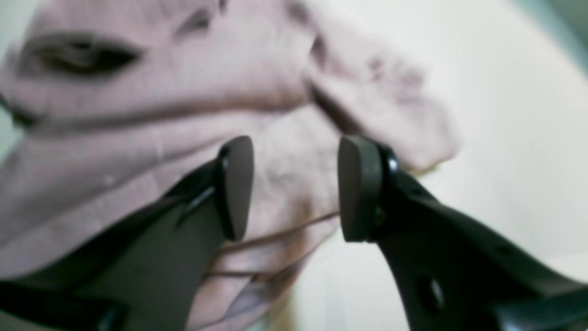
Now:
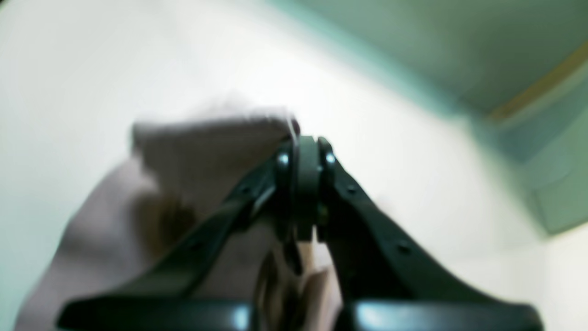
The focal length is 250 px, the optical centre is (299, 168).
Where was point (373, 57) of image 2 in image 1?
out of view
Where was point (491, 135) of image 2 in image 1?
out of view
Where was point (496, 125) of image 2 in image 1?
out of view
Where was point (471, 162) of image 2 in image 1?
out of view
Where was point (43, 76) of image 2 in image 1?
out of view
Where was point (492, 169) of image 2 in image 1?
out of view
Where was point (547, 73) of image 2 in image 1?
out of view
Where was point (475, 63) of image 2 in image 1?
out of view
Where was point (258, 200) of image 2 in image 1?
on the gripper
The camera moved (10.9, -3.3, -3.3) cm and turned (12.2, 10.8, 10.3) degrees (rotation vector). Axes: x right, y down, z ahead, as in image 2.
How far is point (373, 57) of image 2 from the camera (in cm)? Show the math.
In image 1: out of view, so can't triangulate
Estimated depth ≈ 58.1 cm
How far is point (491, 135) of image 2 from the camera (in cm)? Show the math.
In image 1: out of view, so can't triangulate
Estimated depth ≈ 61.4 cm
